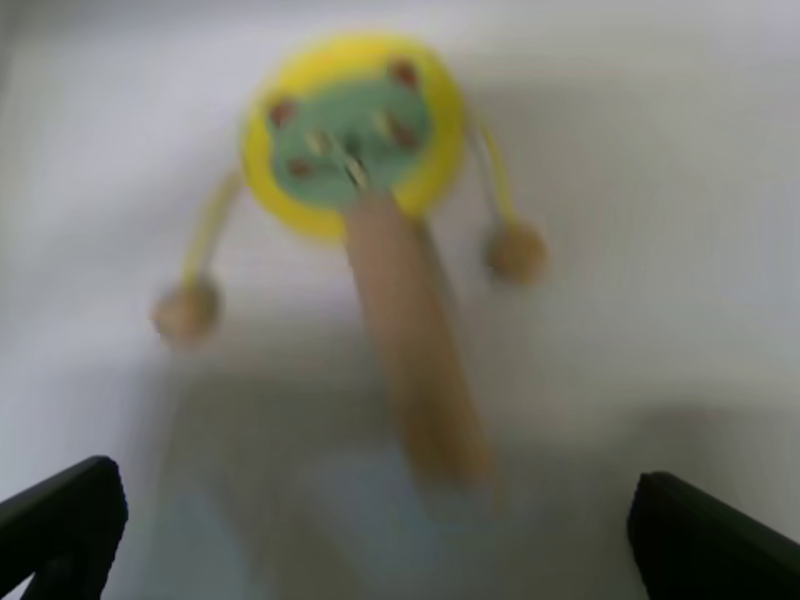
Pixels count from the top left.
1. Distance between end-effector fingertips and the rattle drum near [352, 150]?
7.7 cm.
